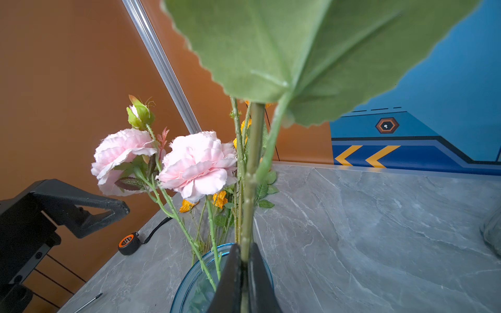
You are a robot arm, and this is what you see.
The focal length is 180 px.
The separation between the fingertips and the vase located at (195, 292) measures 13.4 cm.
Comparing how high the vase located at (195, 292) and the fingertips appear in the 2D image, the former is lower.
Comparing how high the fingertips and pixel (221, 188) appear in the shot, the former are lower.
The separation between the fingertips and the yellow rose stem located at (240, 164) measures 8.4 cm.
